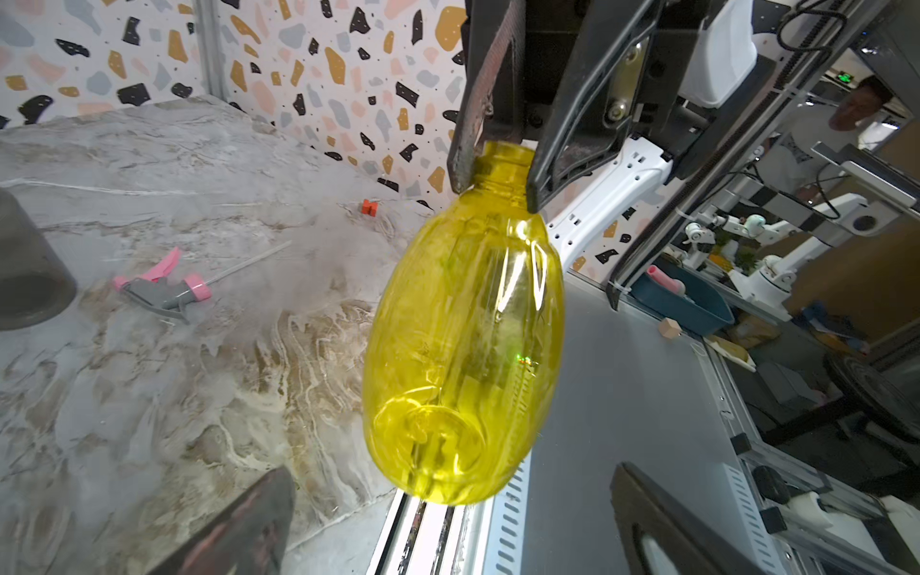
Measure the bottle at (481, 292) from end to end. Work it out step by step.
True span ≈ 14.1 cm
Edges: (424, 499), (522, 146)
Span in the image = √((522 - 424)² + (499 - 146)²) = 366 px
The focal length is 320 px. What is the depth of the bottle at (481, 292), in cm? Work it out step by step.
Depth = focal length · true span / span in the image = 320 · 14.1 / 366 = 12.3 cm
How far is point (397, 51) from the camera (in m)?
0.622
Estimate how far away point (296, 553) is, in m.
0.273
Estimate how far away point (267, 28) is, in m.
0.656
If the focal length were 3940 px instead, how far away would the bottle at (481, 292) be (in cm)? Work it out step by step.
Depth = focal length · true span / span in the image = 3940 · 14.1 / 366 = 151.8 cm
